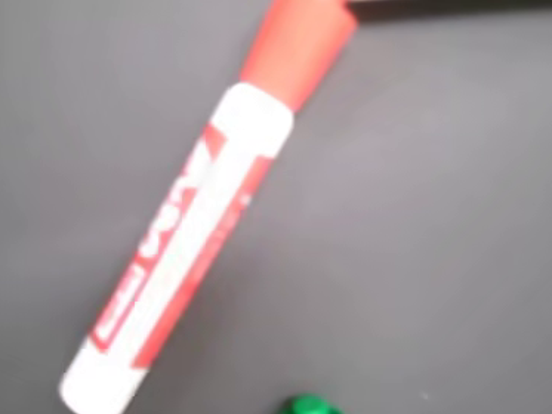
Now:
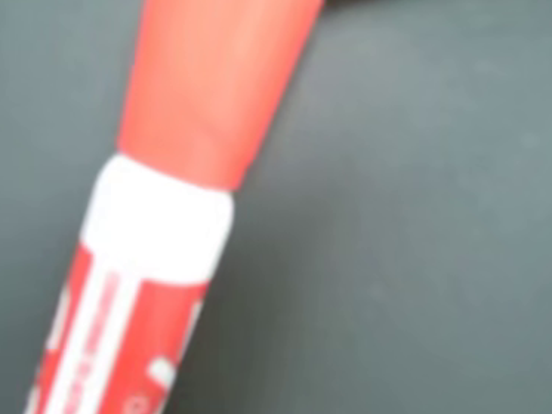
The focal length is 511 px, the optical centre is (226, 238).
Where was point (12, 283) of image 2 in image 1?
[133, 140]
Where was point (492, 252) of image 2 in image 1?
[411, 161]
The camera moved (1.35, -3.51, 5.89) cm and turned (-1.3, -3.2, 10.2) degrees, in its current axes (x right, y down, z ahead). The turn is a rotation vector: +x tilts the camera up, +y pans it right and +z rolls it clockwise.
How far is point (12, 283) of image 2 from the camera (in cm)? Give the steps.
In image 1: (133, 140)
Lens distortion: small
Without the rotation = (133, 140) rotated by (1.3, 3.2, -10.2) degrees = (145, 144)
Disparity in y = 144 − 283 = -139 px
Pixels from centre = 144 − 238 = -94 px
Depth = (focal length × move down − pixels from centre × move ahead) ÷ disparity = (511 × (-3.51) − (-94) × 5.89) ÷ (-139) = (-1793.61 − (-553.66)) ÷ (-139) = -1239.95 ÷ (-139) = 8.9 cm
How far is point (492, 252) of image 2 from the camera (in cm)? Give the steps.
In image 1: (411, 161)
Lens distortion: small
Without the rotation = (411, 161) rotated by (1.3, 3.2, -10.2) degrees = (427, 112)
Disparity in y = 112 − 252 = -140 px
Pixels from centre = 112 − 238 = -126 px
Depth = (focal length × move down − pixels from centre × move ahead) ÷ disparity = (511 × (-3.51) − (-126) × 5.89) ÷ (-140) = (-1793.61 − (-742.14)) ÷ (-140) = -1051.47 ÷ (-140) = 7.5 cm
